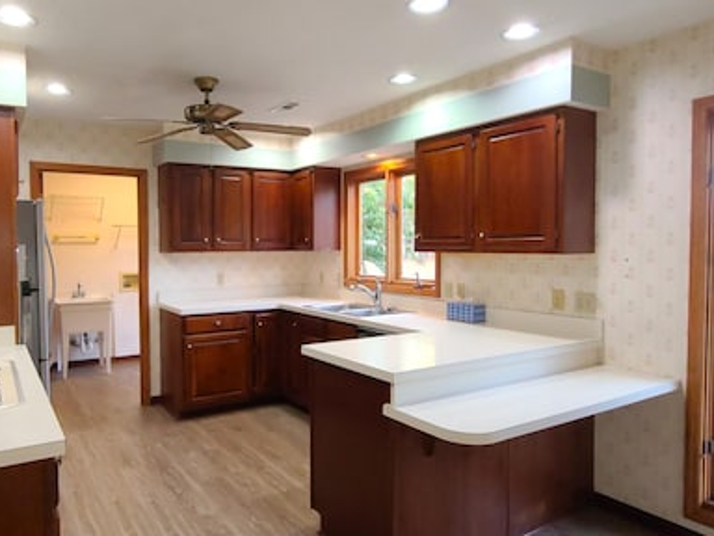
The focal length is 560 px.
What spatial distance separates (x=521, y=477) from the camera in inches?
108

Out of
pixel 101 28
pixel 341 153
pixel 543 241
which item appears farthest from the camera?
pixel 341 153

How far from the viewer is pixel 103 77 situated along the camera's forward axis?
3.12 meters

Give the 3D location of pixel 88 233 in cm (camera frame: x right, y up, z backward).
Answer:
(-309, 40, -605)

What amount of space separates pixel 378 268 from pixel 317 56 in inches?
81.5

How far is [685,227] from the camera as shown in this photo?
2.77 m

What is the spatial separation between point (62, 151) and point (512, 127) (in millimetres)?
3335

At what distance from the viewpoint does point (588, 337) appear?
3105 millimetres

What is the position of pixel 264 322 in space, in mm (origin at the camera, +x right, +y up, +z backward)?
(-769, -452, -4520)

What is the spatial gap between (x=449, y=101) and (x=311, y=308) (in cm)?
182

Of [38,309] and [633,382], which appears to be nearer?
[633,382]

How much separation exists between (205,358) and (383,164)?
208 cm

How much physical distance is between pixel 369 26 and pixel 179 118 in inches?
84.3

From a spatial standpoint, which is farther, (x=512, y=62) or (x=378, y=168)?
(x=378, y=168)

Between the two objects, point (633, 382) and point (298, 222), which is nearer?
point (633, 382)

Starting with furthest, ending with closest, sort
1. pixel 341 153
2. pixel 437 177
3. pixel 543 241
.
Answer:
pixel 341 153, pixel 437 177, pixel 543 241

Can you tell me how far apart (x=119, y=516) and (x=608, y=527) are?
2427 millimetres

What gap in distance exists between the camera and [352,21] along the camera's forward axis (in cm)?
253

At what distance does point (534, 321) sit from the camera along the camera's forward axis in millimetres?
3341

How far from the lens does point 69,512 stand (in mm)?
2709

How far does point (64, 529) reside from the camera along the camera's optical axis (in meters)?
2.54

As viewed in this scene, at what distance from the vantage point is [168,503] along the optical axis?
2875 mm

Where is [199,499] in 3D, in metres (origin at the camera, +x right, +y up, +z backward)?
(-0.86, -1.26, -2.93)
